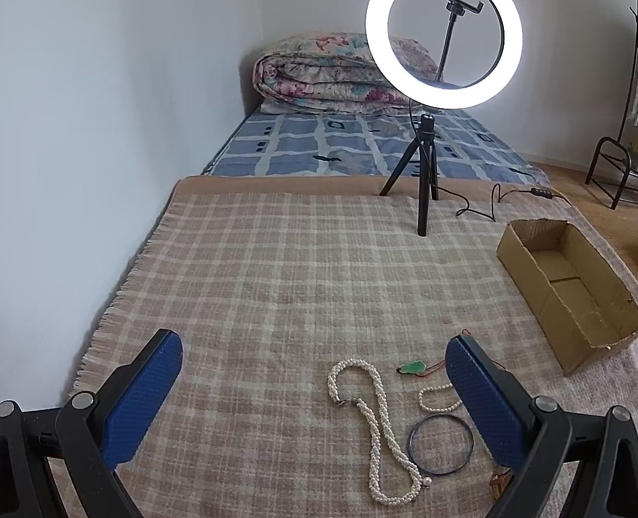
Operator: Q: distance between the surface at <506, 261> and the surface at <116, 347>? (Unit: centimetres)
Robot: roughly 58.0 cm
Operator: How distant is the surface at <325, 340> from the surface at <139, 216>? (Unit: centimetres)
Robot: Roughly 38.7 cm in a straight line.
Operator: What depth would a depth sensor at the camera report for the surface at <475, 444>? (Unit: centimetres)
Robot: 26.0 cm.
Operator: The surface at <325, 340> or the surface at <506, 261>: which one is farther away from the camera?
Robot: The surface at <506, 261> is more distant.
